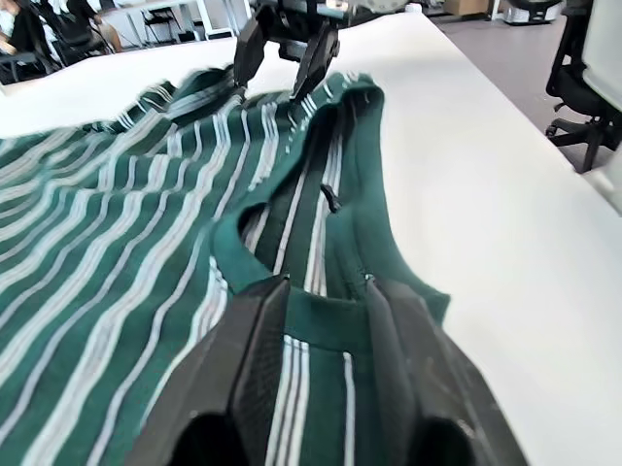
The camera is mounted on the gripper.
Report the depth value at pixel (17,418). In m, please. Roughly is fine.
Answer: 0.10 m
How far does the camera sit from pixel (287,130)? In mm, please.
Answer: 229 mm
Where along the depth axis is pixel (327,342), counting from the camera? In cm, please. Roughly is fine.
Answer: 9 cm
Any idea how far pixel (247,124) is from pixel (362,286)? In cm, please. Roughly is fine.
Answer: 18 cm
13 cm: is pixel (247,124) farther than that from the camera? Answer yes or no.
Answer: yes
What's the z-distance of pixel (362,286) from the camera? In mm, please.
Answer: 106 mm
